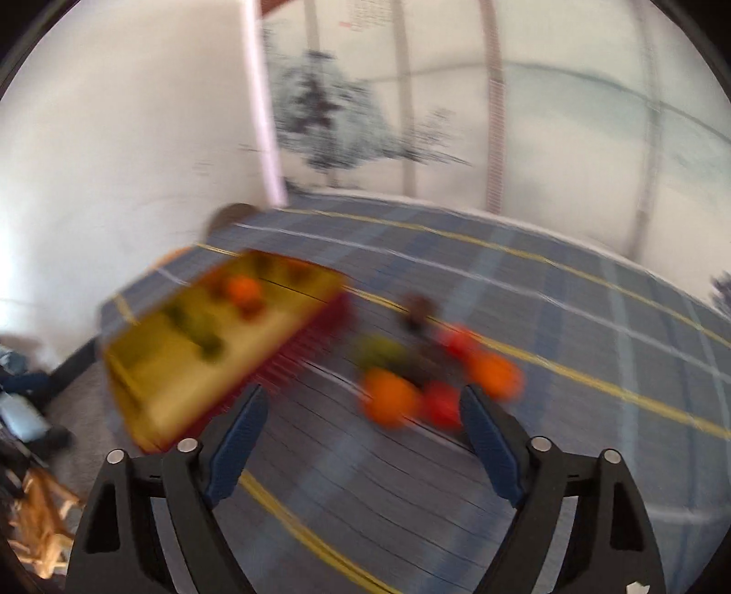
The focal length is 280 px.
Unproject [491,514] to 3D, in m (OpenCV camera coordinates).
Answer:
(0.080, 0.127, 0.128)

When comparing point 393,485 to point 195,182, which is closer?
point 393,485

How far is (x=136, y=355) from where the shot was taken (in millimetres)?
239

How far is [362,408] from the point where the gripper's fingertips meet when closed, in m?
0.085

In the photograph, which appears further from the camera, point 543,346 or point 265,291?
point 265,291

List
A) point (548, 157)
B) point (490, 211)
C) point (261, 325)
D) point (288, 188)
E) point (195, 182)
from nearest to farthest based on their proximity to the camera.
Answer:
point (261, 325)
point (548, 157)
point (490, 211)
point (195, 182)
point (288, 188)

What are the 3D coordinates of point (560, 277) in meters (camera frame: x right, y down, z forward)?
(0.280, -0.047, 0.327)

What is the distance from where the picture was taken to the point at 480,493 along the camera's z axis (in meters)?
0.142

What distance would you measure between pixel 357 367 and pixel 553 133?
0.829 metres

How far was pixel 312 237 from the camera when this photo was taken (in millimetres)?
481

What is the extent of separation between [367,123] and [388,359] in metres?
1.280

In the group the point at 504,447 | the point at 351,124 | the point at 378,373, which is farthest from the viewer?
the point at 351,124

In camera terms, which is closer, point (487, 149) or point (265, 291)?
point (265, 291)

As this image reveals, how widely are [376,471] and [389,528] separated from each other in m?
0.042

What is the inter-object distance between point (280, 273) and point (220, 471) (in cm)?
29.6

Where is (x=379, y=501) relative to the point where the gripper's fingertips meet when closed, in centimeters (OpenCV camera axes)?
(0.9, 8.3, 1.8)

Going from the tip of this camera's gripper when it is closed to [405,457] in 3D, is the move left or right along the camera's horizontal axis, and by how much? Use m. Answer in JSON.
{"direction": "right", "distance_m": 0.027}

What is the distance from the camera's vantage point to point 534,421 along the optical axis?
0.576 feet

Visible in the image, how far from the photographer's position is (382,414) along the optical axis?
7.15 inches

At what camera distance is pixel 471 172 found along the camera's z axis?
32.85 inches

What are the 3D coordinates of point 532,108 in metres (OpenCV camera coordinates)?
(0.479, -0.575, 0.536)

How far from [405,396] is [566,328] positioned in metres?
0.209

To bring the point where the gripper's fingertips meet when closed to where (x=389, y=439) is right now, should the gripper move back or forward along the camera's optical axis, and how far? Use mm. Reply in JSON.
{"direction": "forward", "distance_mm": 54}

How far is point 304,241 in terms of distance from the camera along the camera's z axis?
1.548ft

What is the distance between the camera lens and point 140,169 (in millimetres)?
1033

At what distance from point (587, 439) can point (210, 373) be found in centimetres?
34.1

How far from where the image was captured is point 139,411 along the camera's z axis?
200mm
